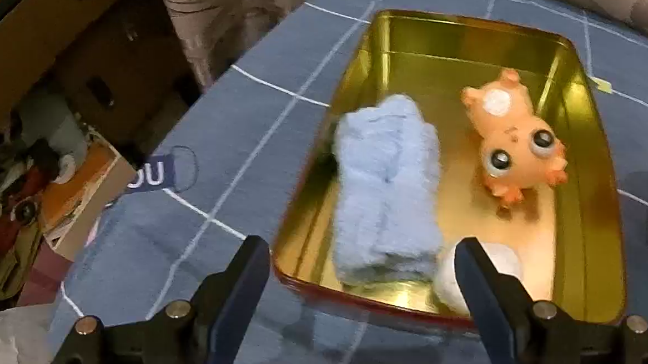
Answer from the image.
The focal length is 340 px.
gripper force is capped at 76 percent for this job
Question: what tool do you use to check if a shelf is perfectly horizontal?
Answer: a spirit level

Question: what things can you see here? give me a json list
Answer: ["gold tray", "light blue rolled towel", "orange toy with big eyes", "white rounded object", "blue cloth with white lines", "black gripper fingers"]

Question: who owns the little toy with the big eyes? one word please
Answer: unknown

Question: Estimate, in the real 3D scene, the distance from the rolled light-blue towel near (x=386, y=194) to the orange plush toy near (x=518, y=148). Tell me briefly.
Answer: It comes to 84 millimetres.

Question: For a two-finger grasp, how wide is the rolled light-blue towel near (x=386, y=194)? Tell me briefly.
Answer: Somewhere near 57 millimetres.

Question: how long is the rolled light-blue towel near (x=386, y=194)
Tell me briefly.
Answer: I'd put the rolled light-blue towel near (x=386, y=194) at 114 millimetres.

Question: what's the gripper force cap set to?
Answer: 76 percent

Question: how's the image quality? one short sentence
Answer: it's a bit soft and blurry, but the main things are easy to make out.

